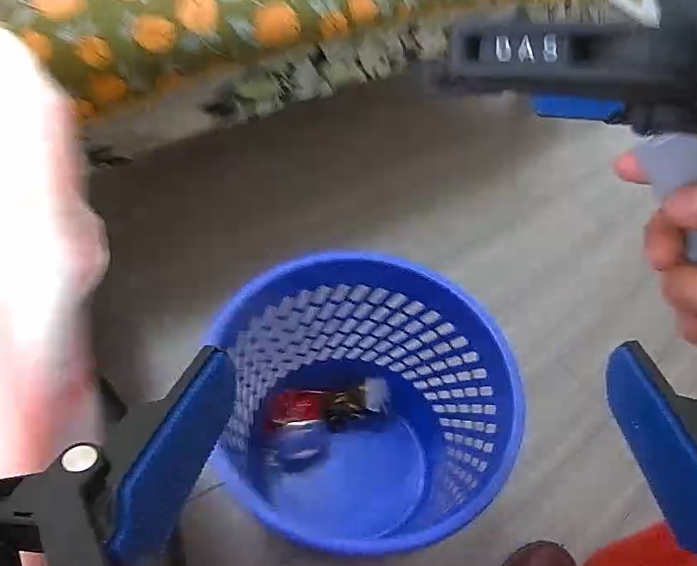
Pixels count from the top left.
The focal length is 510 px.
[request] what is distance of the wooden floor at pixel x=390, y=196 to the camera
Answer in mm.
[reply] 834 mm.
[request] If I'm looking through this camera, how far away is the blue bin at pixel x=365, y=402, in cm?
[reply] 56.9 cm.
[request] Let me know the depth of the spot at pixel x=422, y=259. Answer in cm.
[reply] 76.8 cm.
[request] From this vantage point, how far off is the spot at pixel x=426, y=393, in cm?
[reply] 54.7 cm.
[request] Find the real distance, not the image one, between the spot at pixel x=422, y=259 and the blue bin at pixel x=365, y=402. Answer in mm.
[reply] 280 mm.
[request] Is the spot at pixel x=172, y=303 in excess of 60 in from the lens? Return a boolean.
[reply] False
